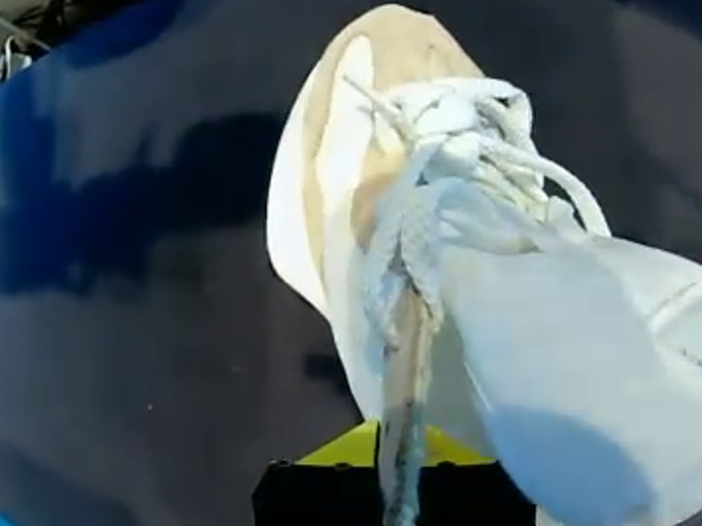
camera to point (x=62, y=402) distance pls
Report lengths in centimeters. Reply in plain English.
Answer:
In camera coordinates, point (x=62, y=402) has a depth of 32.9 cm.
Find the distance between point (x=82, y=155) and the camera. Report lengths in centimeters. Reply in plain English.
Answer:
Point (x=82, y=155) lies at roughly 34.4 cm from the camera.
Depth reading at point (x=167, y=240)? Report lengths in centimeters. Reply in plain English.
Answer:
The camera is separated from point (x=167, y=240) by 30.3 cm.
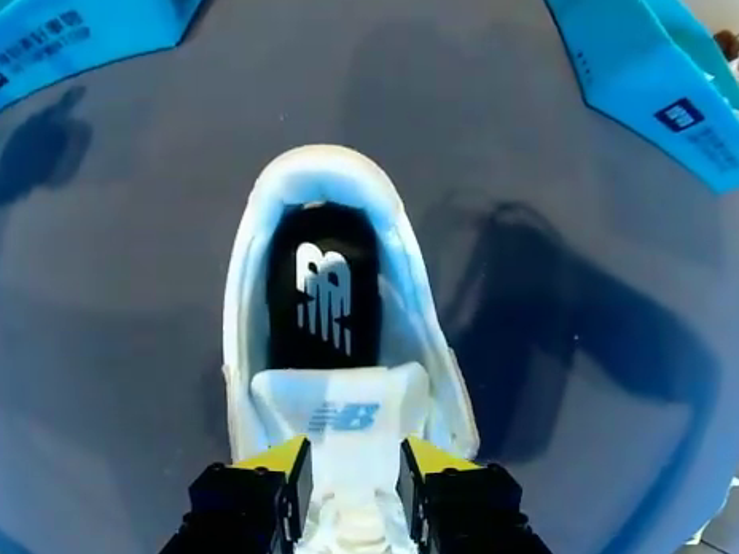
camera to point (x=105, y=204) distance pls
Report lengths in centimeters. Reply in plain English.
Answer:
In camera coordinates, point (x=105, y=204) has a depth of 19.8 cm.
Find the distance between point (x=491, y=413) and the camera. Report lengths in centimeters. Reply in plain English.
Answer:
Point (x=491, y=413) lies at roughly 22.3 cm from the camera.
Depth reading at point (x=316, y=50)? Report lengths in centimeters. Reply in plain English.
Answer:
The camera is separated from point (x=316, y=50) by 23.5 cm.
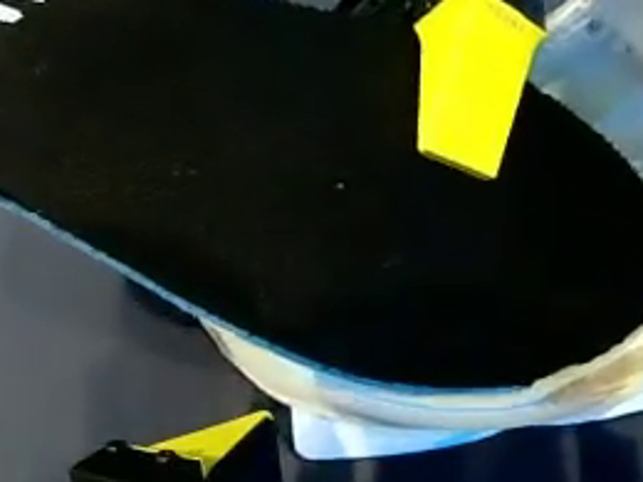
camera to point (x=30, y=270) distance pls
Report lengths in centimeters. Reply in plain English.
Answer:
In camera coordinates, point (x=30, y=270) has a depth of 26.6 cm.
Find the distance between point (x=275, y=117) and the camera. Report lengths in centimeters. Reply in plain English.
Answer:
Point (x=275, y=117) lies at roughly 9.8 cm from the camera.
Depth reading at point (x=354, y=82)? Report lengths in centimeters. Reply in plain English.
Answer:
The camera is separated from point (x=354, y=82) by 10.6 cm.
